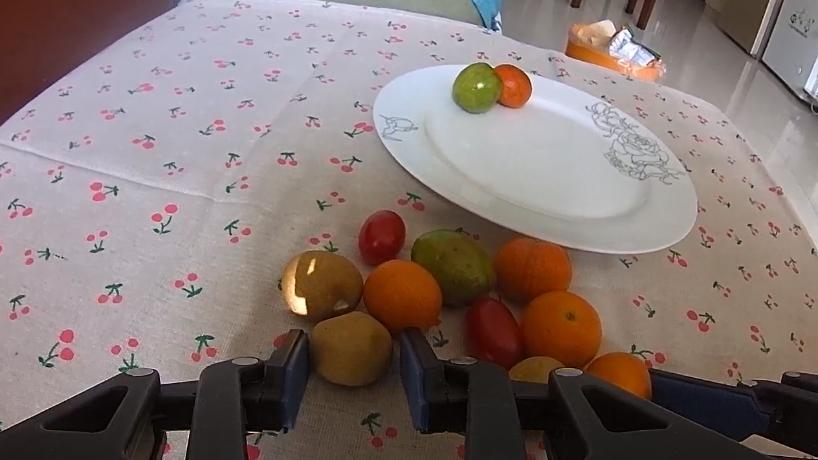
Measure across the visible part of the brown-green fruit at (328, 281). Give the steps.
True span ≈ 2.9 cm
Edge pixels: (283, 295), (359, 272)
Span in the image = √((359 - 283)² + (295 - 272)²) = 79 px
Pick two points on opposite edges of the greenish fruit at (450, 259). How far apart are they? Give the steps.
True span ≈ 3.3 cm
Edge pixels: (430, 232), (479, 297)
Span in the image = √((479 - 430)² + (297 - 232)²) = 81 px
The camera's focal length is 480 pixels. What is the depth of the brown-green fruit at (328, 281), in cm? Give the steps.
Distance = focal length × true span / span in the image = 480 × 2.9 / 79 = 17.6 cm
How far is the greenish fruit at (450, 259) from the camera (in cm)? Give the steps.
Distance = focal length × true span / span in the image = 480 × 3.3 / 81 = 19.6 cm
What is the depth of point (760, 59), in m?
2.117
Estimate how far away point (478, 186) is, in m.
0.242
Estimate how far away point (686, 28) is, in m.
2.302
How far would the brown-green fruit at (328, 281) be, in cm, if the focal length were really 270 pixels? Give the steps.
Distance = focal length × true span / span in the image = 270 × 2.9 / 79 = 9.9 cm
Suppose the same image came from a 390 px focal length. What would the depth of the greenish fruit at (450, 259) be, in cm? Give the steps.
Distance = focal length × true span / span in the image = 390 × 3.3 / 81 = 15.9 cm
